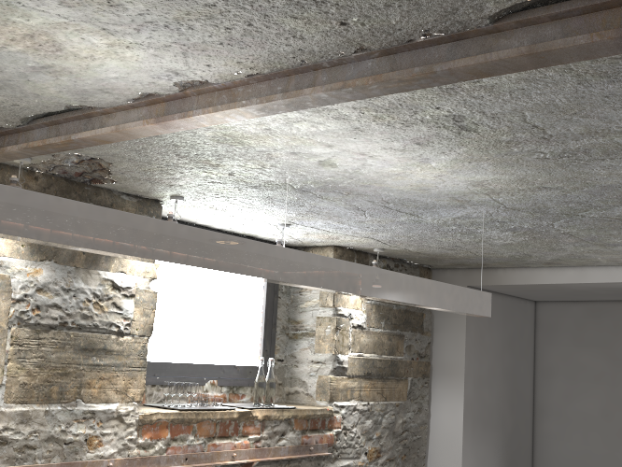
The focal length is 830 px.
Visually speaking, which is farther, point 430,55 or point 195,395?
point 195,395

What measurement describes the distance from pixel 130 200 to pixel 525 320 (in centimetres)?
437

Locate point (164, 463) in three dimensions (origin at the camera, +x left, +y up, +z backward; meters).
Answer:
(0.75, -1.18, -4.20)

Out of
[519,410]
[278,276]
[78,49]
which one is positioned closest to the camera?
[78,49]

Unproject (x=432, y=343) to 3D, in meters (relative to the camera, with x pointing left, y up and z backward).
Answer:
(-0.96, -0.87, -6.58)

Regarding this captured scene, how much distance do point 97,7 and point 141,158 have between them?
4.92 feet

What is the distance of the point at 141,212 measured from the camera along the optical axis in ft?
13.8

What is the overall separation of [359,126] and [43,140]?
108 centimetres

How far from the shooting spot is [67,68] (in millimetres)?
2293

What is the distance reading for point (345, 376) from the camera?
5592 mm

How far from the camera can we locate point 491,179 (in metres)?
3.40

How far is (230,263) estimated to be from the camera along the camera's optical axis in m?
2.46

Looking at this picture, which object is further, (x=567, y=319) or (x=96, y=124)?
(x=567, y=319)

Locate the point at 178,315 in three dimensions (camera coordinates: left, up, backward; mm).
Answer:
(790, -489, -4913)

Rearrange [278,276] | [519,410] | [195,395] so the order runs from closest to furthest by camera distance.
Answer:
[278,276]
[195,395]
[519,410]

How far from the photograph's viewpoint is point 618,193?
11.6 ft

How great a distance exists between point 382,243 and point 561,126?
2813mm

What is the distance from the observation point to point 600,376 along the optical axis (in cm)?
713

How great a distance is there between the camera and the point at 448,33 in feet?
6.31

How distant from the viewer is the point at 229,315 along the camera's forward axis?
17.3 ft

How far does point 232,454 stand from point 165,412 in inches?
22.6

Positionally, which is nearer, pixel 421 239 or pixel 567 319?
pixel 421 239

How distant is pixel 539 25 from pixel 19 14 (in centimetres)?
119
